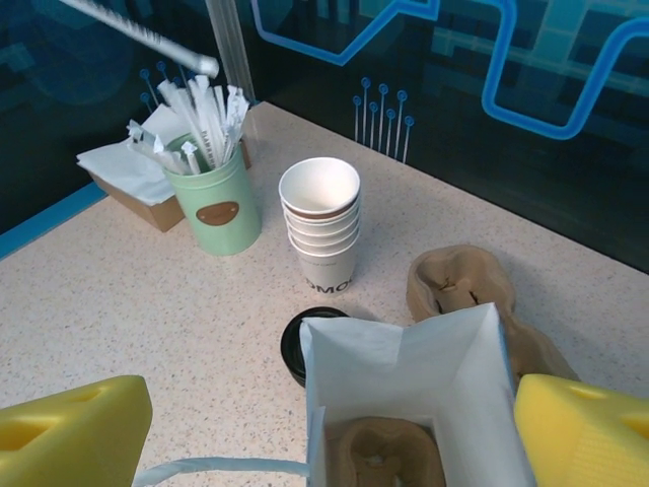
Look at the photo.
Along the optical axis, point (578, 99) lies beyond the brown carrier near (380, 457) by 6.7cm.
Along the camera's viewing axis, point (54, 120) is 66.5cm out.
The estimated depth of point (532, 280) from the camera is 54.3cm.
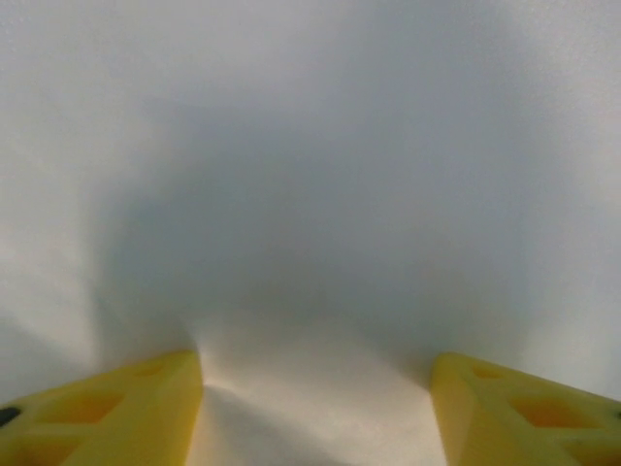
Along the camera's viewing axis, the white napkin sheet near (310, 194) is 8.3cm out.
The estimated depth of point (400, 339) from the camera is 8.8cm.
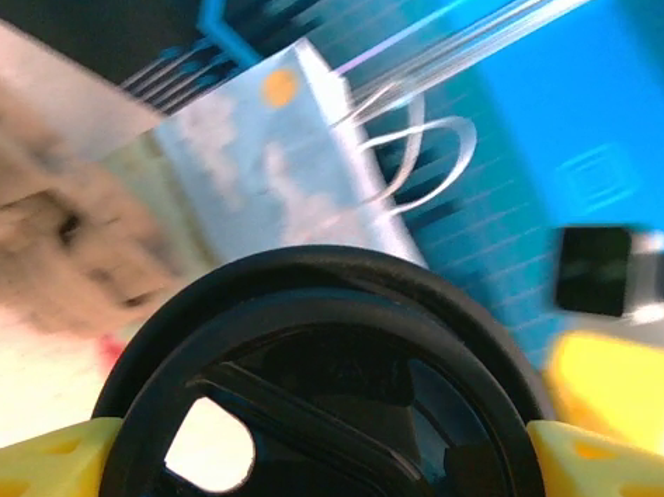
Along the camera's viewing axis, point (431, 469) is 8.3cm out.
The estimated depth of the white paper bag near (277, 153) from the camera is 42.0cm.
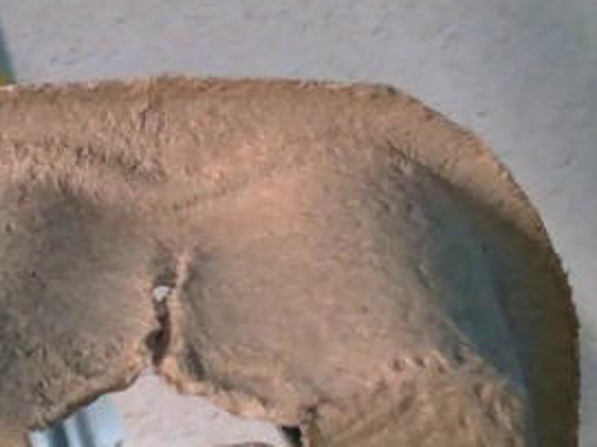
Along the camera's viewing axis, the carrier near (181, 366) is 7.4cm out.
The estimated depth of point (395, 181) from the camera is 9.7cm.
